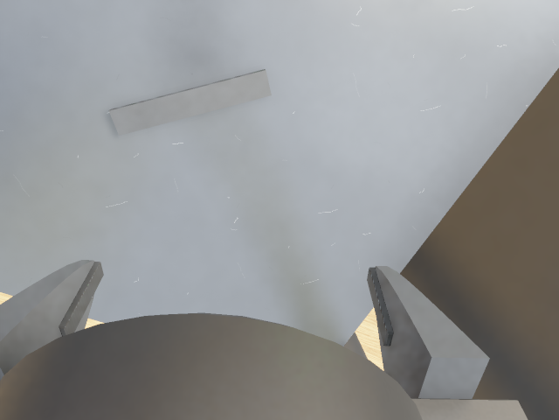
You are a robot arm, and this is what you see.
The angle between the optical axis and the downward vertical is 29 degrees.
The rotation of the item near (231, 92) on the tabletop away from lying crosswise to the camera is 12 degrees.
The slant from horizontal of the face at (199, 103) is 0 degrees.
